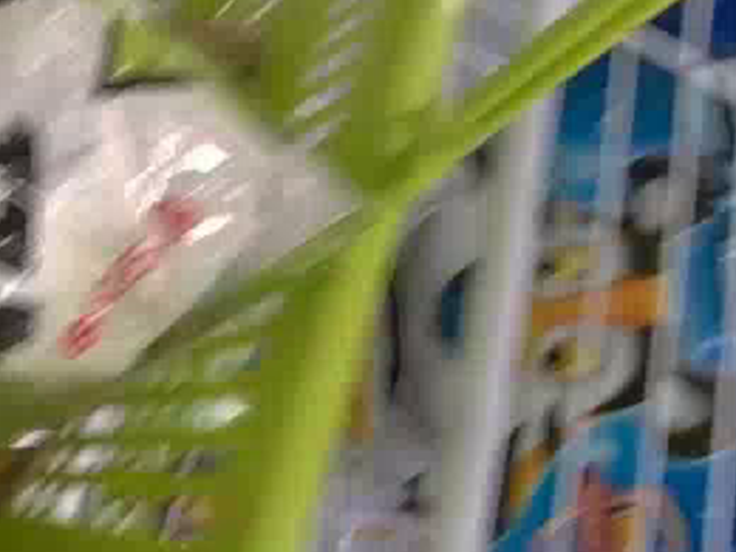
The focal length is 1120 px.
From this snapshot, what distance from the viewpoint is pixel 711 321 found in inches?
16.69

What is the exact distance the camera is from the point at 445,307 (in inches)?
19.13

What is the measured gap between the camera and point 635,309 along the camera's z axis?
441mm

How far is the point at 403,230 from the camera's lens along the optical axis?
50.4 cm

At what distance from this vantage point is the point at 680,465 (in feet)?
1.38

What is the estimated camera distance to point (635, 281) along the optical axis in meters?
0.44

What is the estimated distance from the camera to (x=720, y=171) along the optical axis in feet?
1.40

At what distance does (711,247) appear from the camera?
0.43m

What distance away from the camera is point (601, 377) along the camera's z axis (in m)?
0.44
